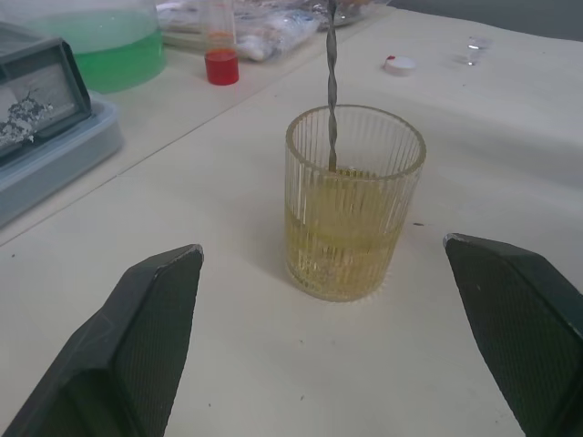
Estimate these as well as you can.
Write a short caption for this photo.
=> Stirring a drink between gripper jaws
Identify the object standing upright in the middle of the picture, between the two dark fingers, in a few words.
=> A ribbed, clear cup
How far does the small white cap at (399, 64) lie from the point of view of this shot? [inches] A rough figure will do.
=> 17 inches.
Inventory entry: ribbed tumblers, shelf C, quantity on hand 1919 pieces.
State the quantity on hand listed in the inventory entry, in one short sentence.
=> The quantity on hand is 1919 pieces.
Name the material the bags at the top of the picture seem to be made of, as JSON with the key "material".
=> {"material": "clear plastic"}
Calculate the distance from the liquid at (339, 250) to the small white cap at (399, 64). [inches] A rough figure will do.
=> 14 inches.
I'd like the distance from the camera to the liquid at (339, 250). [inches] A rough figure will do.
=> 7 inches.
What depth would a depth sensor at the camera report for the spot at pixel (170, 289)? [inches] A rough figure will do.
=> 3 inches.
